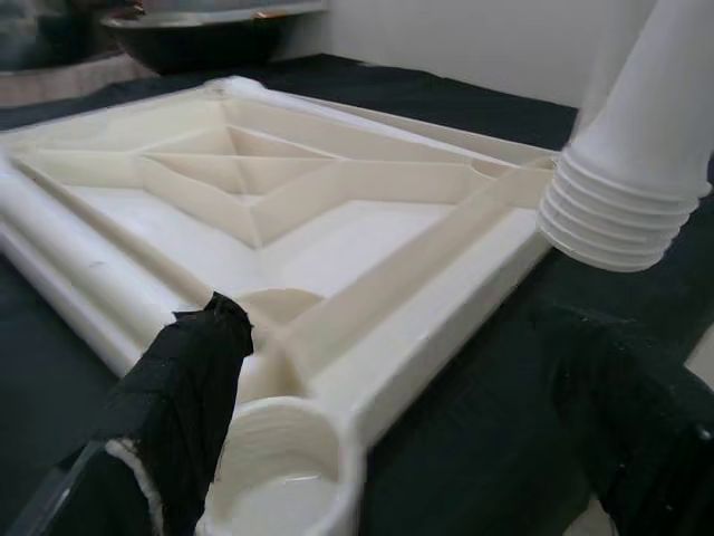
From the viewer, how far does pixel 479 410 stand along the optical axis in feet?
0.598

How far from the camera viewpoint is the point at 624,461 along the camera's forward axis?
0.072m

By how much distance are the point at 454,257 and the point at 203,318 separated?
6.26 inches

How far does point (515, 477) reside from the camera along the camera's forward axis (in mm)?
161

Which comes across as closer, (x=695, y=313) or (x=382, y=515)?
(x=382, y=515)

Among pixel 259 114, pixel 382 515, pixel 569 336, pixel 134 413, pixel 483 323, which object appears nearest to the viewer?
pixel 134 413

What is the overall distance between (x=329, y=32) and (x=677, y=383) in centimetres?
93.1

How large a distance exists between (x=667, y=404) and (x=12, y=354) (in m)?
0.261

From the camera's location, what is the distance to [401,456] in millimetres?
166

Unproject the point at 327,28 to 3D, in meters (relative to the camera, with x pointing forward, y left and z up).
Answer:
(0.863, 0.064, 0.459)

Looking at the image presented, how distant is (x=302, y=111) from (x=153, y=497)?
42.9cm

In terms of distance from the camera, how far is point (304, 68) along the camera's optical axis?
79.9 cm

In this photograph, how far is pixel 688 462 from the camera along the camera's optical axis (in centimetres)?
6.0

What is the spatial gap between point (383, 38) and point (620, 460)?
0.848 m

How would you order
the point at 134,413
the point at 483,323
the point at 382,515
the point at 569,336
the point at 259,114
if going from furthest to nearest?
1. the point at 259,114
2. the point at 483,323
3. the point at 382,515
4. the point at 569,336
5. the point at 134,413

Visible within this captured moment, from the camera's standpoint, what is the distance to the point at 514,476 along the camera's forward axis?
16.1cm

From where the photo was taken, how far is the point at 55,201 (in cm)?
29.3

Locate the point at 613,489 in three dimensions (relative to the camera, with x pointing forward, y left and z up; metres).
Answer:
(0.073, -0.041, -0.036)

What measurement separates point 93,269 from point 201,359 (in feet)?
0.609

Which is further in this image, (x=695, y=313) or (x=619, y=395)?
(x=695, y=313)

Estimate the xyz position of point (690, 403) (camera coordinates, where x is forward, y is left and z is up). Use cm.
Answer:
(6.3, -4.6, -1.9)

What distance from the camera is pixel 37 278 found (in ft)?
0.819
